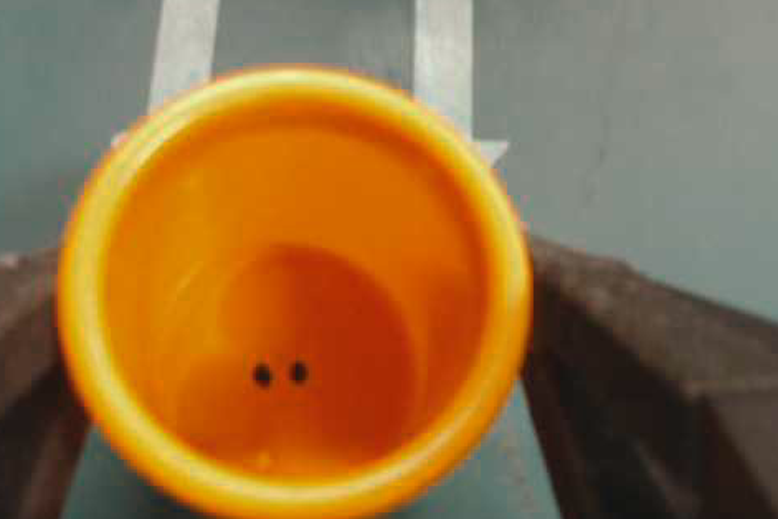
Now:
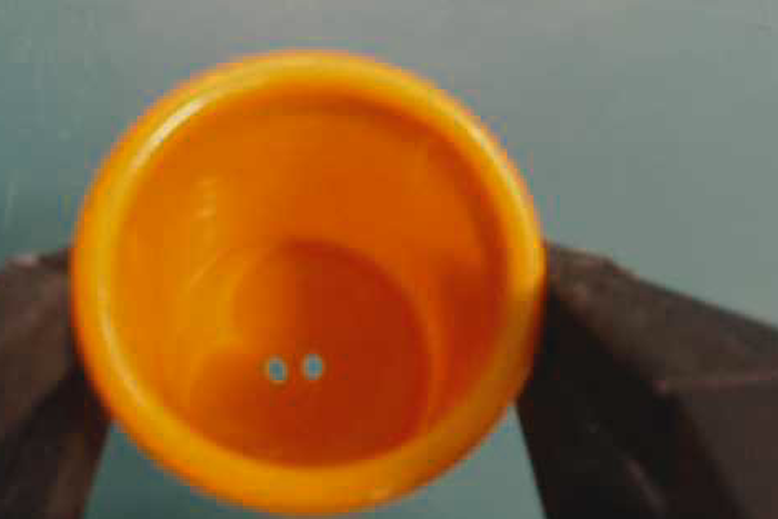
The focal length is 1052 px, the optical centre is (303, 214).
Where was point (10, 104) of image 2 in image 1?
out of view
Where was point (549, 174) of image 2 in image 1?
out of view
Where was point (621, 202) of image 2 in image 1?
out of view
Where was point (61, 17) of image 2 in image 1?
out of view
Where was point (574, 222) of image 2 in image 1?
out of view
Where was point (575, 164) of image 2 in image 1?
out of view
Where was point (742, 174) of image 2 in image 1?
out of view
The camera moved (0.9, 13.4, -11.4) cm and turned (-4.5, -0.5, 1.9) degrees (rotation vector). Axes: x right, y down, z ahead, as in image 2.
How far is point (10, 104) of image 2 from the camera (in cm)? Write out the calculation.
In image 1: out of view, so can't triangulate
Estimated depth ≈ 25.3 cm
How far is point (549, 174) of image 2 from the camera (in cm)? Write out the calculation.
In image 1: out of view, so can't triangulate
Estimated depth ≈ 24.4 cm
